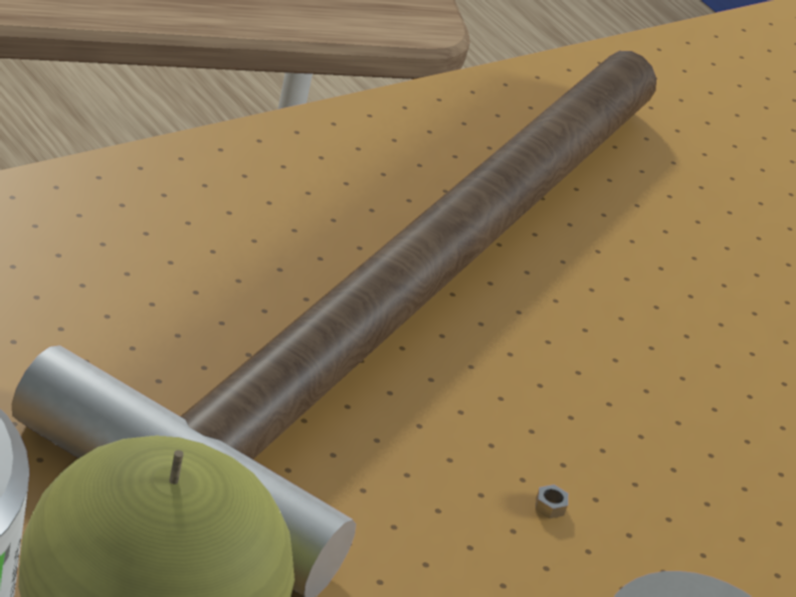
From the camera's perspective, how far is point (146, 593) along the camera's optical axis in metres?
0.529

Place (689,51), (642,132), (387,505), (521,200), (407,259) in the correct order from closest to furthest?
(387,505) < (407,259) < (521,200) < (642,132) < (689,51)

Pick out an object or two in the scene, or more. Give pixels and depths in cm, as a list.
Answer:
- hammer [341, 318]: 68.0 cm

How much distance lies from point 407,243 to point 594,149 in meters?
0.131

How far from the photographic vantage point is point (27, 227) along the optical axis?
0.724 m

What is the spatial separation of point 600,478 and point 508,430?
0.035m

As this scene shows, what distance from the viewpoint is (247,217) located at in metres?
0.754

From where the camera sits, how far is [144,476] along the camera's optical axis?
1.787 ft

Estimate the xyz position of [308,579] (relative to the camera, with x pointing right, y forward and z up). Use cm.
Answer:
(-2.6, 60.2, -8.2)

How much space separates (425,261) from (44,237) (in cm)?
13.3

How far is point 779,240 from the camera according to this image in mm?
812

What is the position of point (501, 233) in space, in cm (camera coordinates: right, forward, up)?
(3.8, 76.2, 2.4)

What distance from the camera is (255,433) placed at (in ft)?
2.092

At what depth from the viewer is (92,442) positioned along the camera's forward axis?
624 millimetres

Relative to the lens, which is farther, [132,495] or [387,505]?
[387,505]

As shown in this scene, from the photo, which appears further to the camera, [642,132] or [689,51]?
[689,51]

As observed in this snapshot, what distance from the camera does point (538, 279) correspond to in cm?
76.1

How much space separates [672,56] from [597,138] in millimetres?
110
